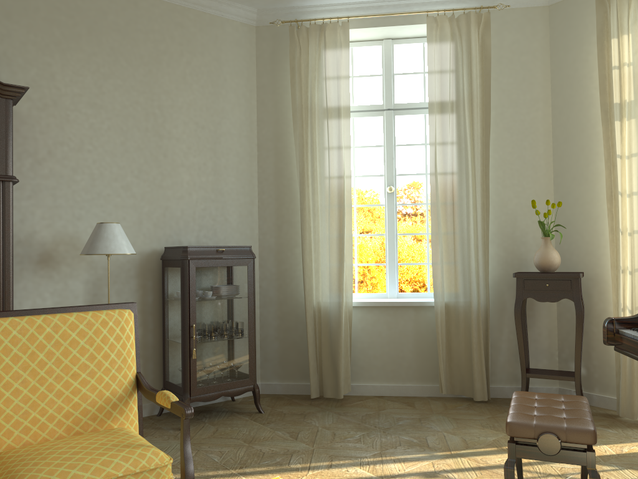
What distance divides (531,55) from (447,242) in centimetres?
185

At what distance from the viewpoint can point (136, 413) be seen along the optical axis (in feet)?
8.42

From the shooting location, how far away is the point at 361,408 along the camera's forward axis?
4.66 m

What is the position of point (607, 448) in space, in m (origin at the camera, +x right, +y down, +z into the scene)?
(1.90, 1.37, 3.63)

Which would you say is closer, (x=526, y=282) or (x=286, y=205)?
(x=526, y=282)

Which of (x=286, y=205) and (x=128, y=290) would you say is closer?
(x=128, y=290)

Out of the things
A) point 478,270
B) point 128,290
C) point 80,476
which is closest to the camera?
point 80,476

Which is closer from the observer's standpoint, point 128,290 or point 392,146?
point 128,290

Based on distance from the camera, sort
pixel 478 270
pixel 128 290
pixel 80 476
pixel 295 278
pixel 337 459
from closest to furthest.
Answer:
pixel 80 476, pixel 337 459, pixel 128 290, pixel 478 270, pixel 295 278

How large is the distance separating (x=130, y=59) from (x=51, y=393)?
3094 millimetres

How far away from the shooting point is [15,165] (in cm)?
401

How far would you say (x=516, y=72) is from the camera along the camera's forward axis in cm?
497

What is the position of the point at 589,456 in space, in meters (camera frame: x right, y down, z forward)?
(1.14, 0.91, 2.32)

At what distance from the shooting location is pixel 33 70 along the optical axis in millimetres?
4100

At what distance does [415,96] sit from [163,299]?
303 cm

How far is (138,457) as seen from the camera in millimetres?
2074

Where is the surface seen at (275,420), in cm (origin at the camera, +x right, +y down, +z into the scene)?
(-34, 143, 437)

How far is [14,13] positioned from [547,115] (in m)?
4.39

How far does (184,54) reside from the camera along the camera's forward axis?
4837 millimetres

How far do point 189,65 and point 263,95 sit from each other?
0.75 m

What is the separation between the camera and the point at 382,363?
5067mm

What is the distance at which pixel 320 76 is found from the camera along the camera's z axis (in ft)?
16.6

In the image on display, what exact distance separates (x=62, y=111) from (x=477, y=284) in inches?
143
